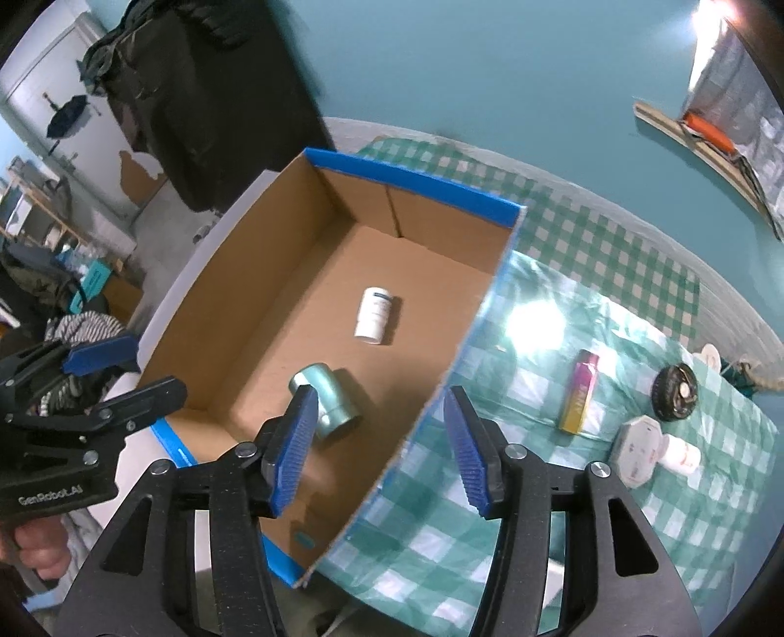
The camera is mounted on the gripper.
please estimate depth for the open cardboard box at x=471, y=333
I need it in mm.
Estimated at 169 mm.

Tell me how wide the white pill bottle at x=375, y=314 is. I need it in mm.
31 mm or so.

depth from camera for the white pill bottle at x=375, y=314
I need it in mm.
276 mm or so.

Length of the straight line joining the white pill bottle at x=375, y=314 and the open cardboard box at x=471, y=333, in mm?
I get 122 mm.

